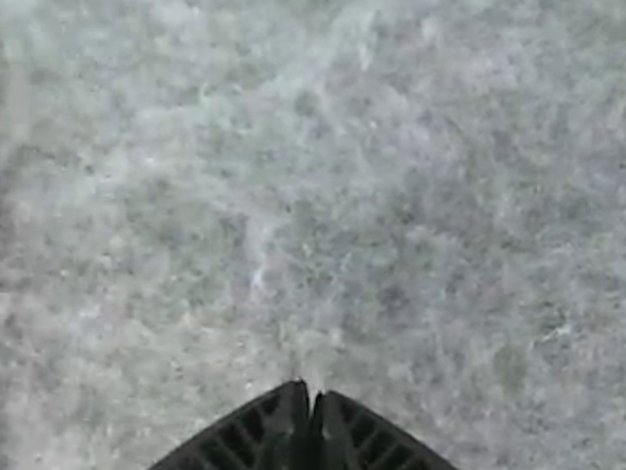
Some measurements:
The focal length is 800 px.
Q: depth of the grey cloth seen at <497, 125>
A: The depth is 13.7 cm.
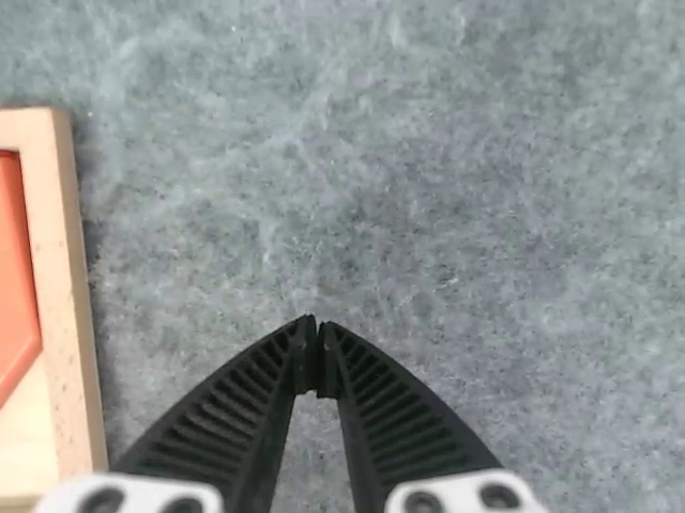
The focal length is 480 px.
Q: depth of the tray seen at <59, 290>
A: The depth is 12.9 cm.
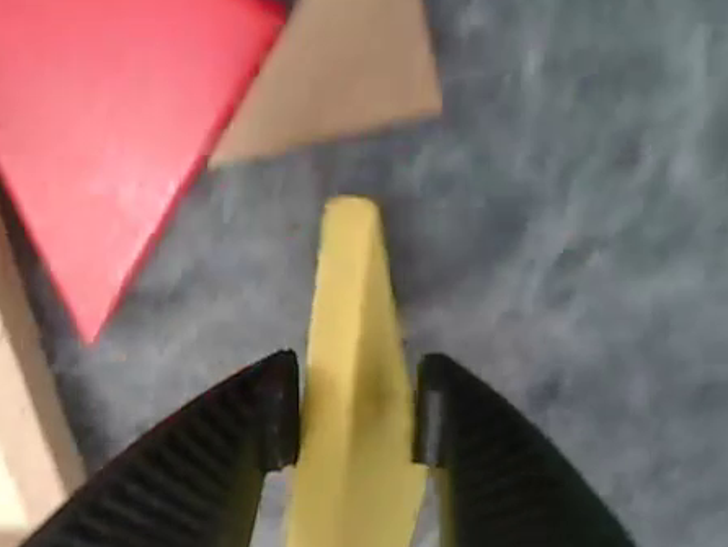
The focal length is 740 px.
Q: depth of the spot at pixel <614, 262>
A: The depth is 12.9 cm.
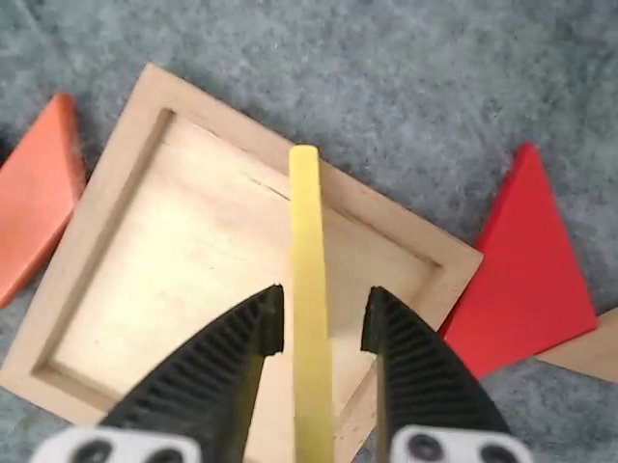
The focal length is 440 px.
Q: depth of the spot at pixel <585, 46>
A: The depth is 14.4 cm.
